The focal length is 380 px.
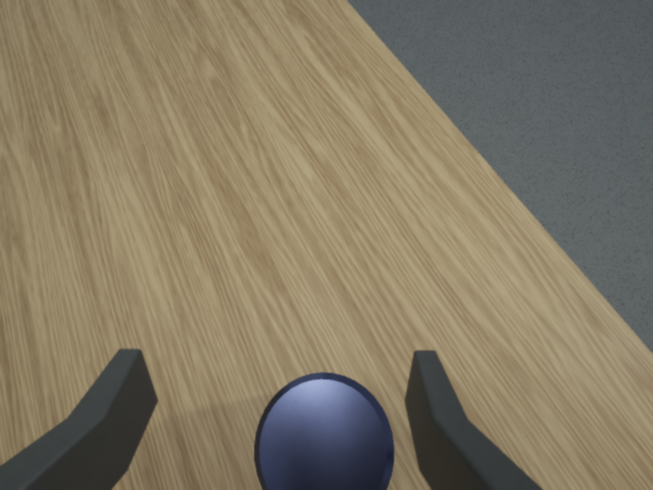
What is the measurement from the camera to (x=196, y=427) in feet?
1.007

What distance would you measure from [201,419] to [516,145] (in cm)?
109.3

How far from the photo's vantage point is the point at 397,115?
1.325 feet

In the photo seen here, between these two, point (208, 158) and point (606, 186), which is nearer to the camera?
point (208, 158)

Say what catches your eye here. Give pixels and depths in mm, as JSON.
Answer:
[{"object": "can", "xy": [323, 437], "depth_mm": 196}]

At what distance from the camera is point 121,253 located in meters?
0.375

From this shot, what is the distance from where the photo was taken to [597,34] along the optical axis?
3.943 ft

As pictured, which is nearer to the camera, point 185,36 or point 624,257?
point 185,36

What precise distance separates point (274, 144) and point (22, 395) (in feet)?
1.079

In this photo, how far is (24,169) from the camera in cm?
43.0

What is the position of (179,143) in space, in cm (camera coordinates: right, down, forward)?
(-16.5, -11.3, 42.1)

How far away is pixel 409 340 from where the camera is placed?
31.5 cm

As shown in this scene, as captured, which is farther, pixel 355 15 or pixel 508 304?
pixel 355 15

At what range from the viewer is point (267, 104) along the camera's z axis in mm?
429

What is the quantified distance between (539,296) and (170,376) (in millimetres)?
321

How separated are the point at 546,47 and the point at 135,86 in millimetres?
1271

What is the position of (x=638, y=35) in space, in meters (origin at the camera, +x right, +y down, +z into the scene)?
(0.978, -0.658, 1.183)

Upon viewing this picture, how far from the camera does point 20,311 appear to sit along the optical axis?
363 mm
